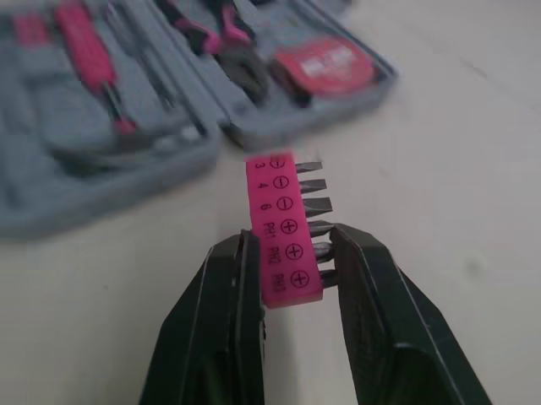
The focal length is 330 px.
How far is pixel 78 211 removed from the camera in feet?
0.524

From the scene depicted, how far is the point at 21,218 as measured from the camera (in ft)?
0.495

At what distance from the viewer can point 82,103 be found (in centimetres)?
20.3

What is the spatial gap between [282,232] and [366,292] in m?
0.037

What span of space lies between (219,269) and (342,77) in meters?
0.184

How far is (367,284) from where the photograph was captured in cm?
6.7

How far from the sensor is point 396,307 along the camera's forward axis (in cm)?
6.1

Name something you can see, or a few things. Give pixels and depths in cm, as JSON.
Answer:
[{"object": "pink bit holder", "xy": [283, 227], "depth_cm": 9.9}]

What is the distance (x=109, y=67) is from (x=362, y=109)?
167 mm

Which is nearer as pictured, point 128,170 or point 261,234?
point 261,234

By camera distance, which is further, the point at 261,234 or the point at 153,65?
the point at 153,65

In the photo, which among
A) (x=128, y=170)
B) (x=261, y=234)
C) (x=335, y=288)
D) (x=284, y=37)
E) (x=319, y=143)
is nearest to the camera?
(x=261, y=234)

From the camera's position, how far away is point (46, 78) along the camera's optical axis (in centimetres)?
21.3

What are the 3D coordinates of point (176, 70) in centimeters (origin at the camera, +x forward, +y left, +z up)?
(21.6, 6.2, 8.7)

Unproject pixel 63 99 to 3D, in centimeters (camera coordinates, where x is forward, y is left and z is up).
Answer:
(20.4, 12.8, 6.5)

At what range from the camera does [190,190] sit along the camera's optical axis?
7.23 inches

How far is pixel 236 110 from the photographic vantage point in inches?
7.92

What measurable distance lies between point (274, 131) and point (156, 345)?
0.505 ft
